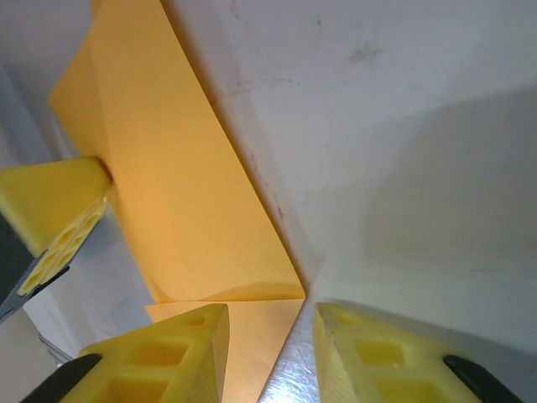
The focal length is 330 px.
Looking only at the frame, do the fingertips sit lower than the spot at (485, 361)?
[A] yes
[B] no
[B]
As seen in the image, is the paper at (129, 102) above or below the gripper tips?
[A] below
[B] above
[B]
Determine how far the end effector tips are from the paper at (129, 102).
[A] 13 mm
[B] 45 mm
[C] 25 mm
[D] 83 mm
[D]
